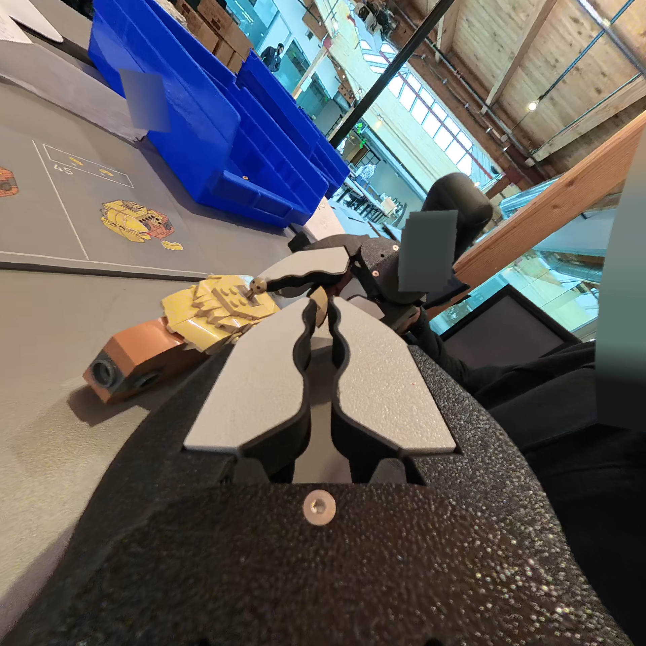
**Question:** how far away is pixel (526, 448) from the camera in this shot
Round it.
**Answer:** 9 inches or so.

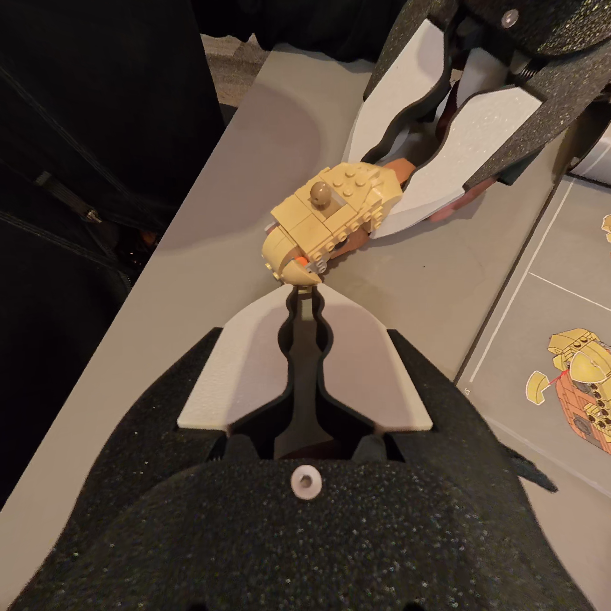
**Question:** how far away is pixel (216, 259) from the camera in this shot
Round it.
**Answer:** 8 inches or so.

